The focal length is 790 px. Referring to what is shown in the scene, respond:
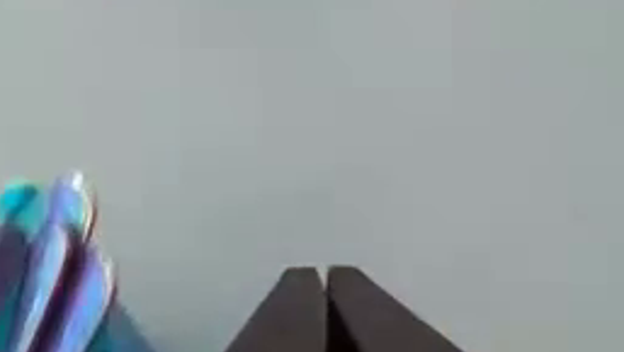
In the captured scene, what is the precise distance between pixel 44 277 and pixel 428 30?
0.596ft

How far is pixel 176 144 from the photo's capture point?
1.069 feet

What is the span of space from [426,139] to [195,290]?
101mm

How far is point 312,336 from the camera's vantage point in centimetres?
8.0

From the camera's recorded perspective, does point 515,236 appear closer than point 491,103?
Yes

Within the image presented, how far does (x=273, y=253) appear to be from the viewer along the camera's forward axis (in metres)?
0.285

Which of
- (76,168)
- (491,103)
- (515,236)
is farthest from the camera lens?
(76,168)

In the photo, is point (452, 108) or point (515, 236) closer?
point (515, 236)

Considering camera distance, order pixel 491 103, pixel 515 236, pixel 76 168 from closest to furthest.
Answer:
pixel 515 236
pixel 491 103
pixel 76 168

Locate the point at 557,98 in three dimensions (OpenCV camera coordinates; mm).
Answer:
(87, -28, 288)

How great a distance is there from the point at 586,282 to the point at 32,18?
297 mm

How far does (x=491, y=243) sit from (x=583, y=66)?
7.8 cm

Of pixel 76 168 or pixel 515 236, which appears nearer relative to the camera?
pixel 515 236

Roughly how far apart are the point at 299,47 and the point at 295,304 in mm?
257

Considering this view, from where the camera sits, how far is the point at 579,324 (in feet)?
0.798

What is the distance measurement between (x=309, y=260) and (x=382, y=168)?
44 millimetres

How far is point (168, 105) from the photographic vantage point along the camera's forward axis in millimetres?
340

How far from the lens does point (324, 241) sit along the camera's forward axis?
0.282m

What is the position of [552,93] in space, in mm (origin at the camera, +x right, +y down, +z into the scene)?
(85, -30, 290)

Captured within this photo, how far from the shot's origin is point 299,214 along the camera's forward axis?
0.954 ft

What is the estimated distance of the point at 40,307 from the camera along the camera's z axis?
8.55 inches

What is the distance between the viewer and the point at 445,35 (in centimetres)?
31.8

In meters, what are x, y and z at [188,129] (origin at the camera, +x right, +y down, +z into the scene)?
(-0.052, -0.019, 0.328)
